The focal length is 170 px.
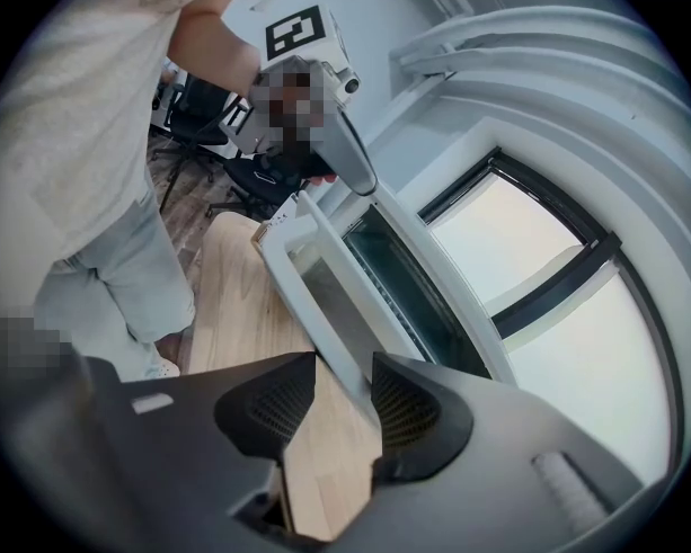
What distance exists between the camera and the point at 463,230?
93.7 centimetres

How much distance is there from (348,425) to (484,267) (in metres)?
0.99

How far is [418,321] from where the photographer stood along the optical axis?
0.712 ft

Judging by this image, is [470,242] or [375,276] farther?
[470,242]

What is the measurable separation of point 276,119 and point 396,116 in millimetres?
1570

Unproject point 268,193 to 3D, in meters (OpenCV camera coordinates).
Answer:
(-0.520, -0.564, 1.016)

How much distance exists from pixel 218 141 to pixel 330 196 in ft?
3.67

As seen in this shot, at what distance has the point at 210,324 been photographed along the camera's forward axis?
208mm

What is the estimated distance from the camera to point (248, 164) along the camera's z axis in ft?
3.36

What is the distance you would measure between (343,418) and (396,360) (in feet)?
0.90

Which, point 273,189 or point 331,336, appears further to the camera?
point 273,189

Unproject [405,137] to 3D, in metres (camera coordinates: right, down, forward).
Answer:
(0.500, -1.145, 1.119)

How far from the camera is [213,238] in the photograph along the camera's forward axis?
28.0cm

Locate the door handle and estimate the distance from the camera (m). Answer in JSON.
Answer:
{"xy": [316, 321], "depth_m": 0.103}

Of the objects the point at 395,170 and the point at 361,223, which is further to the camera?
the point at 395,170

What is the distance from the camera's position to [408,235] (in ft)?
0.60

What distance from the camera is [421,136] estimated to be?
980 mm

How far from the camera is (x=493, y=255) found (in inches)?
30.35
